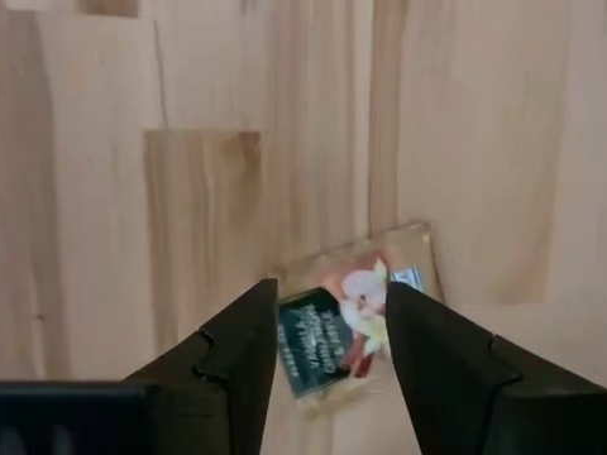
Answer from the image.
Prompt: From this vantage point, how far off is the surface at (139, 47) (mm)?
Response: 151 millimetres

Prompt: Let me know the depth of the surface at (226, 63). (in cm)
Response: 15.8 centimetres

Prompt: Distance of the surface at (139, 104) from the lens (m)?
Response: 0.153 metres

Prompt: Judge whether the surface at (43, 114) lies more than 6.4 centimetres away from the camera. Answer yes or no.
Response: yes

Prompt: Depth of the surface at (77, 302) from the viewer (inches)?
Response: 6.2 inches

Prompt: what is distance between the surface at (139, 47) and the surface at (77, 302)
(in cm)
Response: 10.0 centimetres

